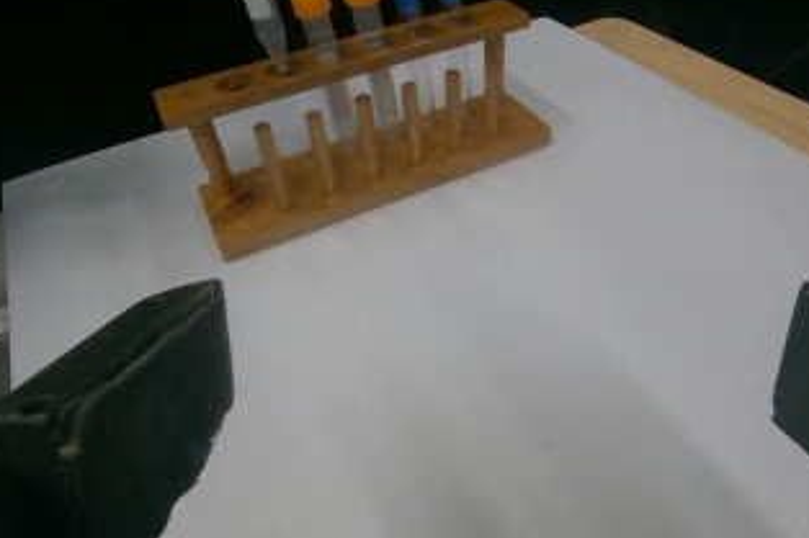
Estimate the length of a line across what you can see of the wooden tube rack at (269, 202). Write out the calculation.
Physical size: about 20.9 cm
Edges: (208, 170), (503, 63)
Apparent size = sqrt((503 - 208)^2 + (170 - 63)^2) = 314 px
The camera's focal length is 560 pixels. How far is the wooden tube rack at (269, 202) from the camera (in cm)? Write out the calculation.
Depth = focal length * physical size / apparent size = 560 * 20.9 / 314 = 37.3 cm
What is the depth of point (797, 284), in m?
0.31
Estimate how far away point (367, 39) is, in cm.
34.3
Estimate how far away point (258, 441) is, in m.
0.26
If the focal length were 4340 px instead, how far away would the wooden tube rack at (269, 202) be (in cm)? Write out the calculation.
Depth = focal length * physical size / apparent size = 4340 * 20.9 / 314 = 288.9 cm
